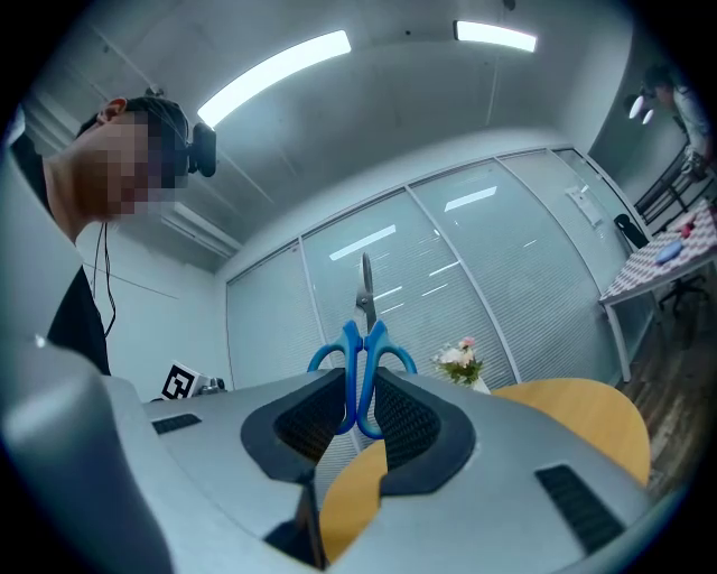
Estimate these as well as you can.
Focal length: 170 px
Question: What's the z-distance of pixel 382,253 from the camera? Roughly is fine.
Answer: ~1.2 m

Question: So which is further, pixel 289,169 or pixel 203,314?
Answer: pixel 289,169

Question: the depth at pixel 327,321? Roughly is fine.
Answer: ~1.2 m

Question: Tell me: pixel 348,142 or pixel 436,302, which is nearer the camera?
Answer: pixel 436,302

